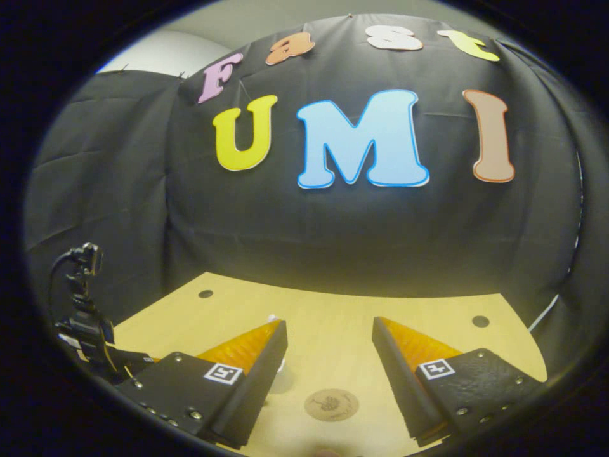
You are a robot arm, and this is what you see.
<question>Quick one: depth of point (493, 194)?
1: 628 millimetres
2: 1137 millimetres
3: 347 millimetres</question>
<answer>3: 347 millimetres</answer>
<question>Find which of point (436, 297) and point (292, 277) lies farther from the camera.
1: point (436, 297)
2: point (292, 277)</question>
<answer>2: point (292, 277)</answer>
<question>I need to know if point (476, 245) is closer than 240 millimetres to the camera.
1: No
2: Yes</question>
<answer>1: No</answer>
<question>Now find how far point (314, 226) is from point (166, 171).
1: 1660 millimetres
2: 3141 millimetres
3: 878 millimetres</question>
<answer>3: 878 millimetres</answer>
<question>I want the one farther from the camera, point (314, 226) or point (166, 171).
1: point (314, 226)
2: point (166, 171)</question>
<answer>2: point (166, 171)</answer>
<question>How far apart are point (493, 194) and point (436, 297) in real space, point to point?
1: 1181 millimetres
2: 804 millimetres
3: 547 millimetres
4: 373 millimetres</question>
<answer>4: 373 millimetres</answer>
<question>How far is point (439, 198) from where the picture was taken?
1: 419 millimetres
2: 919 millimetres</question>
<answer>1: 419 millimetres</answer>
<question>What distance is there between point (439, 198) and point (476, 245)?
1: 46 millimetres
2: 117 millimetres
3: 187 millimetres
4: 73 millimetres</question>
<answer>3: 187 millimetres</answer>
